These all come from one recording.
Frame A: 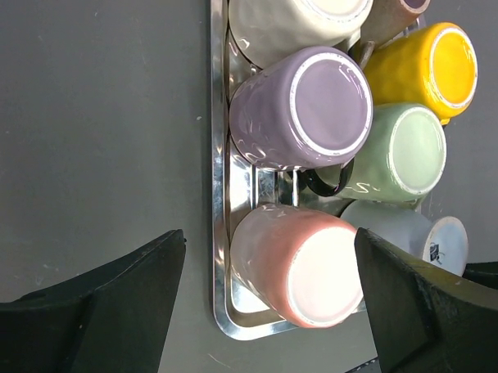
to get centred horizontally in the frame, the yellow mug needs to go left.
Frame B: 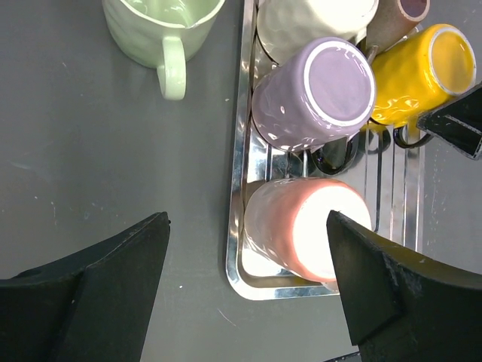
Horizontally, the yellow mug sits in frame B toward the right.
